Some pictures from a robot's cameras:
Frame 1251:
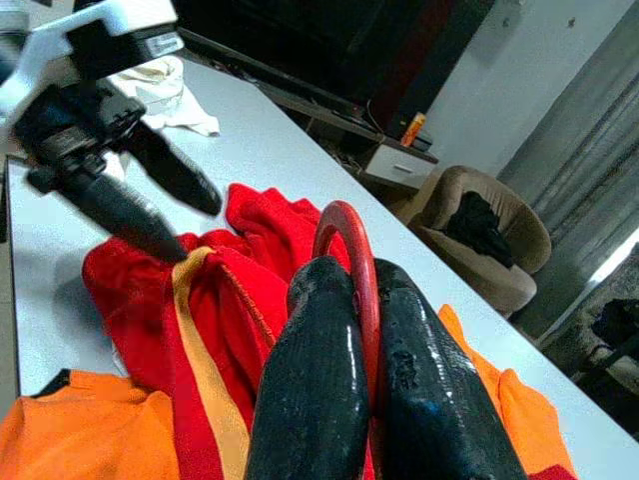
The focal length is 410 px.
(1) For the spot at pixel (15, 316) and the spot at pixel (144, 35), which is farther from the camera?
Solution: spot at pixel (15, 316)
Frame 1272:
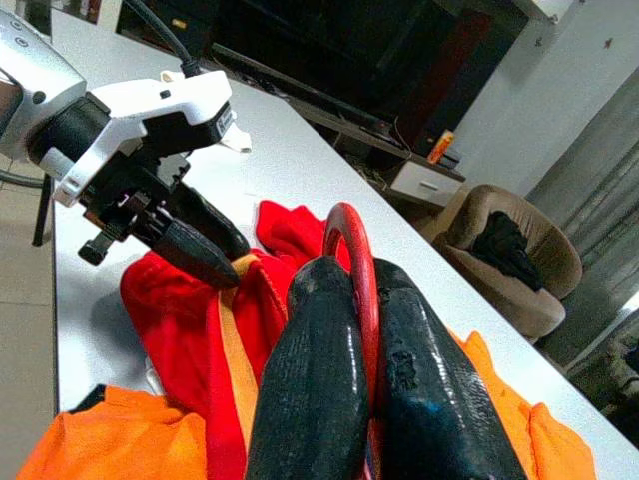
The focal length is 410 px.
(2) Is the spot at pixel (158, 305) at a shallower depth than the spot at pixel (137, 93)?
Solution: No
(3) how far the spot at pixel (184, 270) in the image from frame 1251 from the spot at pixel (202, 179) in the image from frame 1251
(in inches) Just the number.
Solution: 2.7
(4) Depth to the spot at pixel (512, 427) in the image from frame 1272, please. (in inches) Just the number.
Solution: 18.3
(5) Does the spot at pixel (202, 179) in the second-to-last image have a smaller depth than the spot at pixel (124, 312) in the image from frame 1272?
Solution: Yes
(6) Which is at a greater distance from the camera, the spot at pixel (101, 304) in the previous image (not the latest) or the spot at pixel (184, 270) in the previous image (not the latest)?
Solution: spot at pixel (101, 304) in the previous image (not the latest)
